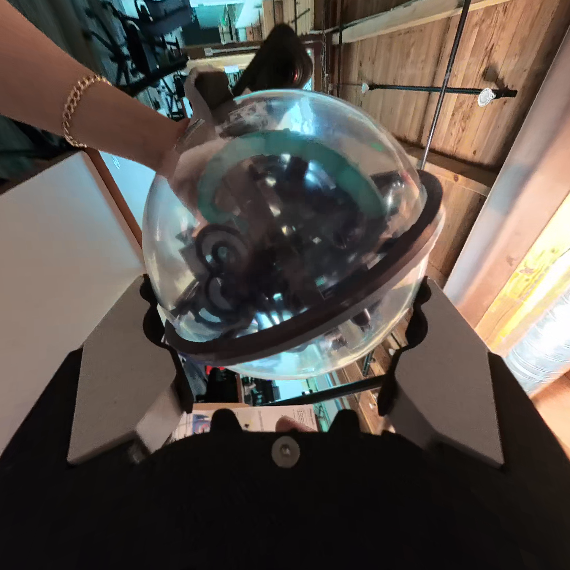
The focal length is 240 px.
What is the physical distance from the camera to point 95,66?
7.706 feet

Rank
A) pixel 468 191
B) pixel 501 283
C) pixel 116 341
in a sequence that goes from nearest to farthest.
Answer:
pixel 116 341
pixel 501 283
pixel 468 191

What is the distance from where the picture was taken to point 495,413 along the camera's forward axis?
0.198ft

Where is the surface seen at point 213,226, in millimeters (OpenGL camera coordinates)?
(-28, 23, -93)

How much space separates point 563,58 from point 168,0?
4049mm

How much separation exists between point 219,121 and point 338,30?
5.705 metres

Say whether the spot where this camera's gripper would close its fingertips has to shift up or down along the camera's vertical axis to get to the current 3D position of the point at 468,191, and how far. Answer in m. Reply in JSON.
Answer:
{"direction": "up", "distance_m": 0.973}

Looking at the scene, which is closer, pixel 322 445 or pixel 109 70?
pixel 322 445

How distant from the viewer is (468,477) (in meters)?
0.049

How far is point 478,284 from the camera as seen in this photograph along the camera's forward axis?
6.404ft

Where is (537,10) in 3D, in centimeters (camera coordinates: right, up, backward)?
(182.8, 199.1, -173.3)

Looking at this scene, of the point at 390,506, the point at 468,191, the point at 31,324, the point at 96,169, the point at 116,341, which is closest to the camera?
the point at 390,506

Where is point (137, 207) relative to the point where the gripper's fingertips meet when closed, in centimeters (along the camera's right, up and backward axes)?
(-51.4, 25.3, -67.8)

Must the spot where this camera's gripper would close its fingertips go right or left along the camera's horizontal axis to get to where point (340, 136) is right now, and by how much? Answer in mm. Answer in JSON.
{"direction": "right", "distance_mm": 23}

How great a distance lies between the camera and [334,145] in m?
0.095

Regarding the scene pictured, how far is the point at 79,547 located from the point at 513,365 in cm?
224.9

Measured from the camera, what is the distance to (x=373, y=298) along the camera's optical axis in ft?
0.258

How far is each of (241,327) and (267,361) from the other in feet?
0.062

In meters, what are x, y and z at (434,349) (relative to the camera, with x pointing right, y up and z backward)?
(0.048, -0.021, -0.078)

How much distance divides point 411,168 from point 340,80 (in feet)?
19.737

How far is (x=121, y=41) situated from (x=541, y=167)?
4526 millimetres

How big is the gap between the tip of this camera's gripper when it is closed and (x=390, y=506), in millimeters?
124

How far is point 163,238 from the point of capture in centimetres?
10.0

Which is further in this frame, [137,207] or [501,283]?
[501,283]

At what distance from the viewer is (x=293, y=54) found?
20.1 cm

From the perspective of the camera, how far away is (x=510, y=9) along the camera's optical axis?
187.8 cm

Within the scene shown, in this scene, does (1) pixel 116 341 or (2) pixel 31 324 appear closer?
(1) pixel 116 341
